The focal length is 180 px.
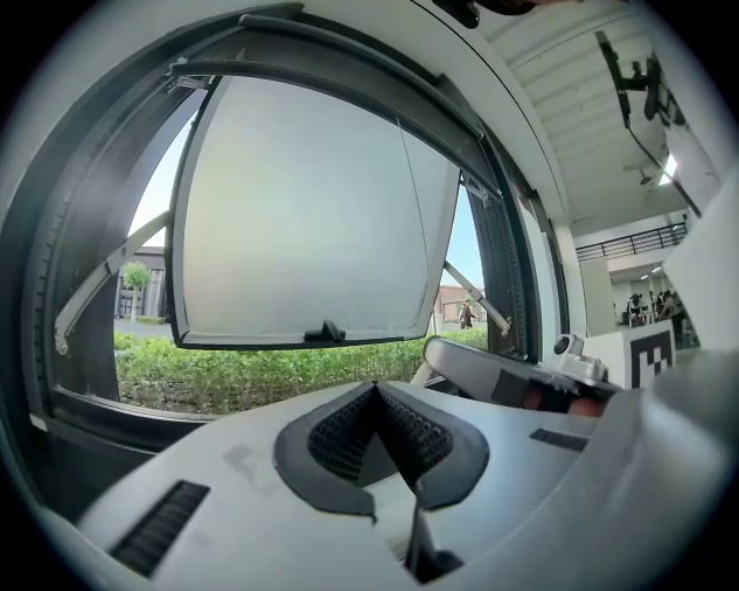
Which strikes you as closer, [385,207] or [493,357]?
[493,357]

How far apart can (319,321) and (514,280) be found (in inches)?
21.44

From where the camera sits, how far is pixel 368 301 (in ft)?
1.76

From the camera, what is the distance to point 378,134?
411 mm

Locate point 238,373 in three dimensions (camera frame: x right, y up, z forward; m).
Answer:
(-0.774, -0.460, 0.858)

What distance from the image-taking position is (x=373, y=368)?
4.853 feet

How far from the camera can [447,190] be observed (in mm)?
565

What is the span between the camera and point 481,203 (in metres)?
0.49

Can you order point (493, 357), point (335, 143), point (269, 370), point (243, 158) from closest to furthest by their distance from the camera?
1. point (493, 357)
2. point (243, 158)
3. point (335, 143)
4. point (269, 370)

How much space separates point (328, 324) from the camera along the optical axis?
0.44 m

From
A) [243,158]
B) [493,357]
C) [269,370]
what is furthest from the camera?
[269,370]

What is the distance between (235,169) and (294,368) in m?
0.98

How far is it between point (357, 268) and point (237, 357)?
0.92m

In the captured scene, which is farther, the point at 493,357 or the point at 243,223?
the point at 243,223

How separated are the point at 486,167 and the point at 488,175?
35mm

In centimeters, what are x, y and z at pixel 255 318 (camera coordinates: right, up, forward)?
(-28.4, -5.7, 39.4)

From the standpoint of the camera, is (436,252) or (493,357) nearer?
(493,357)

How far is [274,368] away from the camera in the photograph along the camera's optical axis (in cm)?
94.8

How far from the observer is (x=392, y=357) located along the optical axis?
1.55m

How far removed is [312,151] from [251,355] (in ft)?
3.43

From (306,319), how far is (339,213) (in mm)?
294

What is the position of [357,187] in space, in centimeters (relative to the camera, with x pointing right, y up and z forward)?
(-3.2, 29.3, 43.4)

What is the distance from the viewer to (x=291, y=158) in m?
0.34
